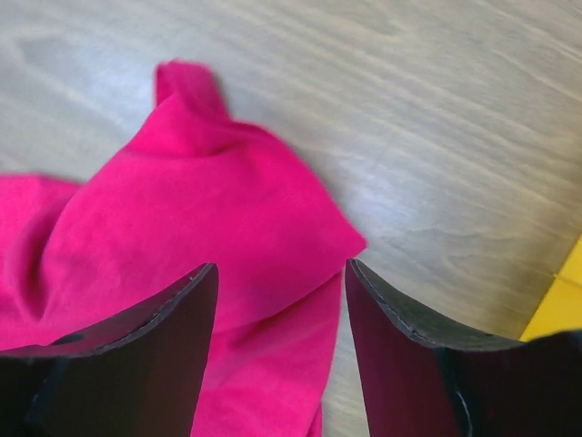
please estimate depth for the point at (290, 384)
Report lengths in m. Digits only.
0.210

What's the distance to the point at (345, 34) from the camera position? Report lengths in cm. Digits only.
19.8

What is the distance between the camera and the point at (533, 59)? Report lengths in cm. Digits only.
19.7

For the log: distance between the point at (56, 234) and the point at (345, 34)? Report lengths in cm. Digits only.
19.9

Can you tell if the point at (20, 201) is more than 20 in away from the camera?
Nope.

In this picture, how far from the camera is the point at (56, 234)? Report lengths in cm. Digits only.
20.5

